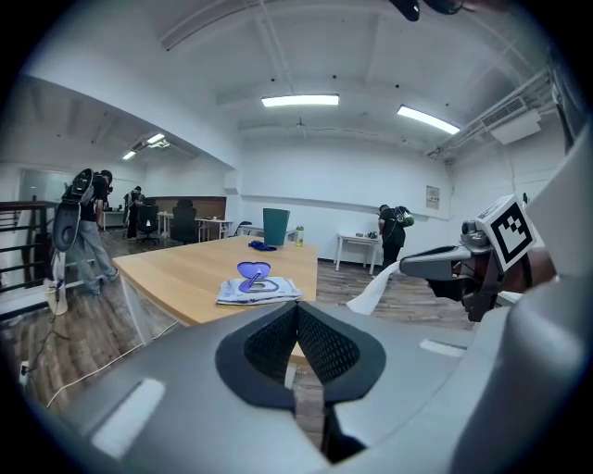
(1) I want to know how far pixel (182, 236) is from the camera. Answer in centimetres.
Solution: about 245.5 cm
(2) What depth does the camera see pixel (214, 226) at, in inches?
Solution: about 139.7 in
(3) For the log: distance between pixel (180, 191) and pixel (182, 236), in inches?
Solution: about 98.1 in
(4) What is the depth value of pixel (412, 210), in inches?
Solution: about 107.9 in
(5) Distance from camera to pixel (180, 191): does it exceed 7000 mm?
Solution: nope
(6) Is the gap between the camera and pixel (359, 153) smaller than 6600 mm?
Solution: yep
